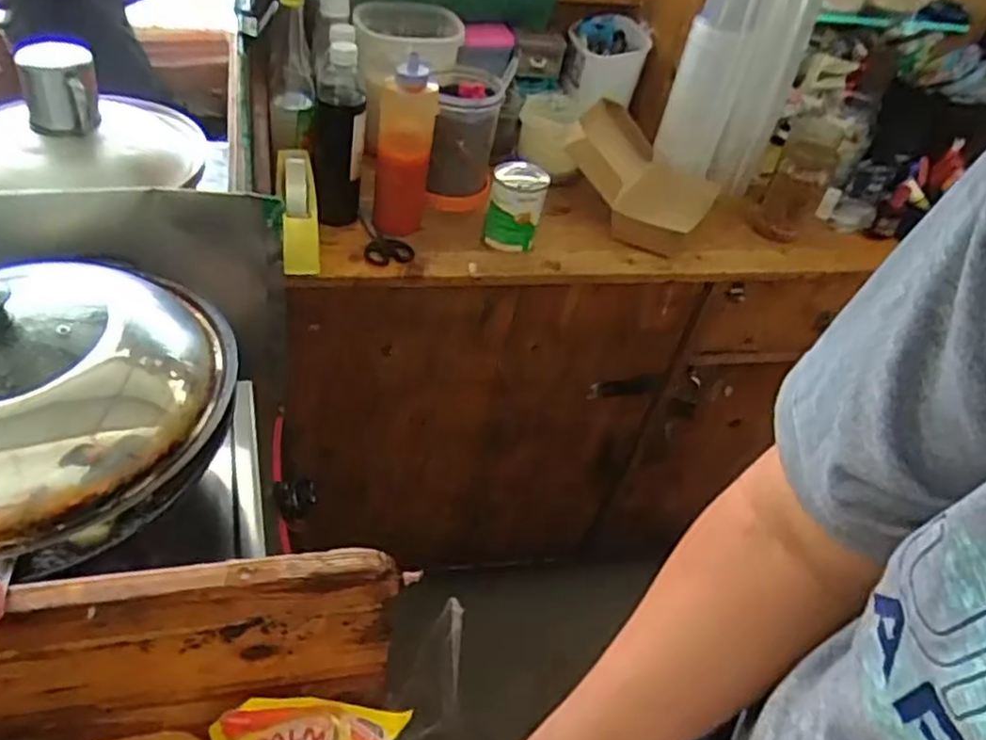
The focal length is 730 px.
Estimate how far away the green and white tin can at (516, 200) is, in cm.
99.9
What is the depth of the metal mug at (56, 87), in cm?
82.9
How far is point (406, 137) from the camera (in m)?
0.942
